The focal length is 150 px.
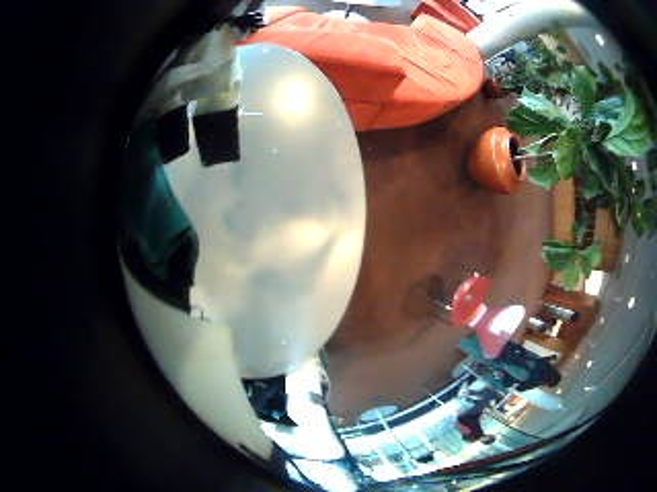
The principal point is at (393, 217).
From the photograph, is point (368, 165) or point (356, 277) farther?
point (368, 165)

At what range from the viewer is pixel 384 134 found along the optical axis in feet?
3.63

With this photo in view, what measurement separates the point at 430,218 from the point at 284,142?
1.23 meters

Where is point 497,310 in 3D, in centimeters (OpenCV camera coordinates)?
(86.2, 78.7, 100.5)

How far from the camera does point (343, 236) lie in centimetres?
27.9

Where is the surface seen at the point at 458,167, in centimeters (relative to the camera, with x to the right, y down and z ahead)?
(65.2, -50.6, 145.9)

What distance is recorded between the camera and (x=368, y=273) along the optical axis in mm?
1107

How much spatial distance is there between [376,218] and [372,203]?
109 millimetres

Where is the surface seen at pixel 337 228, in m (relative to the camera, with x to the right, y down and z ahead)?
(-0.105, 0.022, 0.273)

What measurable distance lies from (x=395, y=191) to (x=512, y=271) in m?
2.58

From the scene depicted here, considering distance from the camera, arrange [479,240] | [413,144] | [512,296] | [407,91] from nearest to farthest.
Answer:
[407,91]
[413,144]
[479,240]
[512,296]

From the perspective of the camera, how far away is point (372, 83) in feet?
1.64

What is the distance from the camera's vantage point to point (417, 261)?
1.30 metres

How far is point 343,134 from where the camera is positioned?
266 mm

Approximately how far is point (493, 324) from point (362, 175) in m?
1.34

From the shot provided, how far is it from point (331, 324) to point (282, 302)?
0.368ft

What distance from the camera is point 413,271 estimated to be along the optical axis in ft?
4.20

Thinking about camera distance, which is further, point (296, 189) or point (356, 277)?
point (356, 277)

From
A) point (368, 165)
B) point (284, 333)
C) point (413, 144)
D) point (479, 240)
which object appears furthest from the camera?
point (479, 240)

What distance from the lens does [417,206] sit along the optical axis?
126.5 centimetres

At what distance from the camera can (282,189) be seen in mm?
225

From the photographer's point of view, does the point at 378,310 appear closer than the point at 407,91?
No

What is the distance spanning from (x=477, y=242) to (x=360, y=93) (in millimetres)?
1781
